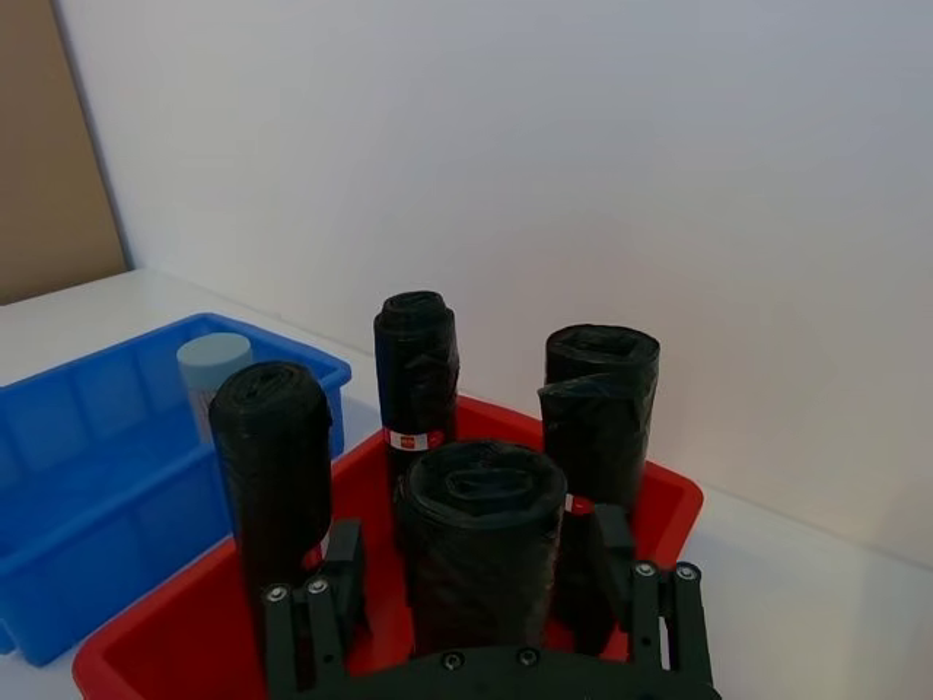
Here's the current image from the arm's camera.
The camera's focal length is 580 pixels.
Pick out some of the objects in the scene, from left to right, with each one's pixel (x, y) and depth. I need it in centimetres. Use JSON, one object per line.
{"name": "brown cardboard box", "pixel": [57, 228], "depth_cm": 70.0}
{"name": "blue plastic bin", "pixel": [110, 487], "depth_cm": 40.1}
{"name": "red plastic bin", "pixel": [190, 638], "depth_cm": 24.8}
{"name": "black garbage bag roll", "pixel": [270, 422], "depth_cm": 19.4}
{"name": "black garbage bag roll", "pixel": [417, 355], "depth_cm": 27.5}
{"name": "black garbage bag roll", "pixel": [480, 522], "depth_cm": 15.1}
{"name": "black garbage bag roll", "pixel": [596, 401], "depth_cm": 22.7}

